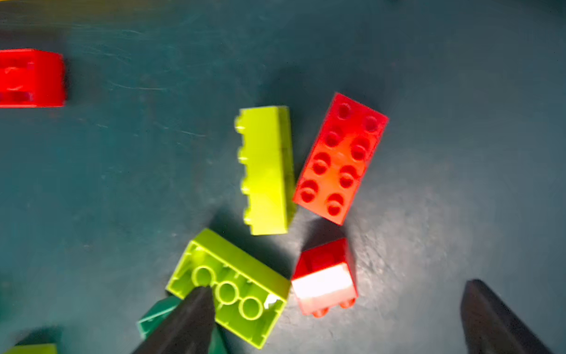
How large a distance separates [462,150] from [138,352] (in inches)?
7.01

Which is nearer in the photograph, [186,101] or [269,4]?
[269,4]

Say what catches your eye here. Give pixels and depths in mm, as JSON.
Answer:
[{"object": "small red lego", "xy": [322, 264], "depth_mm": 182}, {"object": "bench", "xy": [555, 155], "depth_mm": 168}, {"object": "lime lego", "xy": [246, 280], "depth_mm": 206}]

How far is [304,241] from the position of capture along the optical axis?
0.209 metres

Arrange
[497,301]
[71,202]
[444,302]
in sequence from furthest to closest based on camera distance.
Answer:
[71,202] > [444,302] > [497,301]

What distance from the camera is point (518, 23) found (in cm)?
15.8

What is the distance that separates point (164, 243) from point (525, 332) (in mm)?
203

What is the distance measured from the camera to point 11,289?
0.831ft

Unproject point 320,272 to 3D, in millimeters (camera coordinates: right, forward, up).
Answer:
(22, 177, -47)

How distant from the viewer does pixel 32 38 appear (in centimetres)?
21.9

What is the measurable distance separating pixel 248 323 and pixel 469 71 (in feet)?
0.632

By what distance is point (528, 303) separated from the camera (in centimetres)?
18.7

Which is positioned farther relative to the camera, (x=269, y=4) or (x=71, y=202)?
(x=71, y=202)

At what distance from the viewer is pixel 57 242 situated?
0.789 ft

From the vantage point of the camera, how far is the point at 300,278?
0.180 m

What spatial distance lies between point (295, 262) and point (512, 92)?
0.547 feet

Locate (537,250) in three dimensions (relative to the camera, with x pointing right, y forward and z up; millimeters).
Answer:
(155, 180, -42)

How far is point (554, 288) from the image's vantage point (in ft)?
0.599
